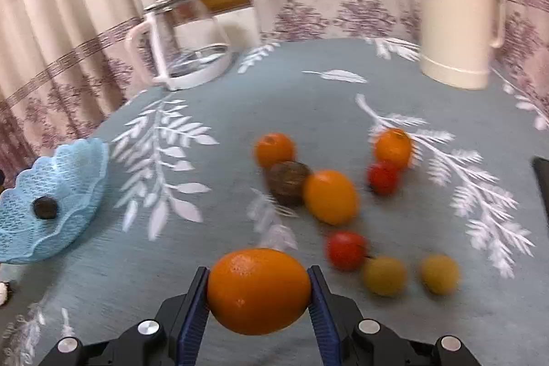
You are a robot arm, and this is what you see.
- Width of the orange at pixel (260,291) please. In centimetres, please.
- Edge to edge, the orange at pixel (260,291) spans 4.0 centimetres.
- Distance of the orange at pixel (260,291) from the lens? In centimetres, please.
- The orange at pixel (260,291) sits 9.6 centimetres from the camera.
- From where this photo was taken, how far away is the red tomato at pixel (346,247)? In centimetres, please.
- The red tomato at pixel (346,247) has a depth from the camera of 17.6 centimetres.
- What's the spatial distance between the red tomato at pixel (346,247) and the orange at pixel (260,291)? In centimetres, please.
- A straight line from the red tomato at pixel (346,247) to the orange at pixel (260,291) would be 9.8 centimetres long.
